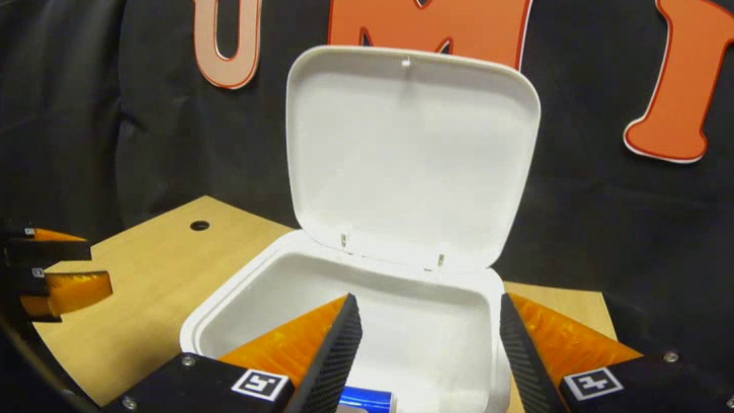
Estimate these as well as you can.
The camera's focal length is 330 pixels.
shallower of point column 584, row 256 and point column 520, row 54 = point column 520, row 54
proximity winner point column 491, row 299 vs point column 586, row 310 = point column 491, row 299
point column 279, row 247 z-depth (metres) = 0.30
point column 326, row 81 depth estimate (metres) = 0.22
point column 343, row 19 camera depth (metres) = 0.41
